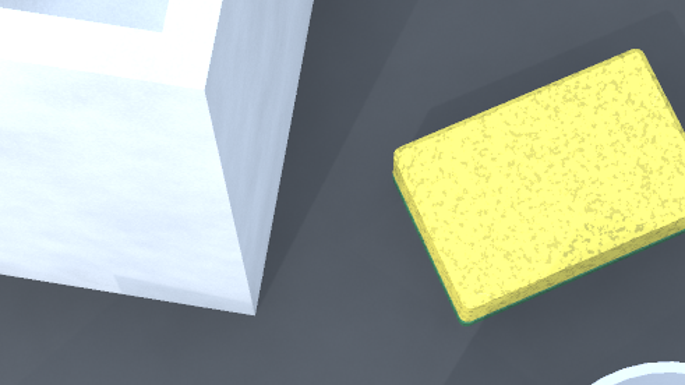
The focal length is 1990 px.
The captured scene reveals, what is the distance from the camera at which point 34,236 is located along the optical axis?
59.9 centimetres

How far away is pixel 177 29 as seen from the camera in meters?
0.445

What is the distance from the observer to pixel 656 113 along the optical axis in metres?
0.640

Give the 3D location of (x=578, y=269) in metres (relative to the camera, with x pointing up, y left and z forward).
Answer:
(-0.025, -0.076, 0.639)

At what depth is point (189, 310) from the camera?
0.653 m

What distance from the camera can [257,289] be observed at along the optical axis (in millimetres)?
645

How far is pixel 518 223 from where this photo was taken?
0.630 m

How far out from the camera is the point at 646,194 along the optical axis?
633mm

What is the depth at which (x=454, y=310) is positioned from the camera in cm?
64.9

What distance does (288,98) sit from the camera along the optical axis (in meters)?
0.647

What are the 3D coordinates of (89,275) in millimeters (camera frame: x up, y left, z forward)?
(-27, 81, 636)

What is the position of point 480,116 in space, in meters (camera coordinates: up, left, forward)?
(0.024, -0.044, 0.641)
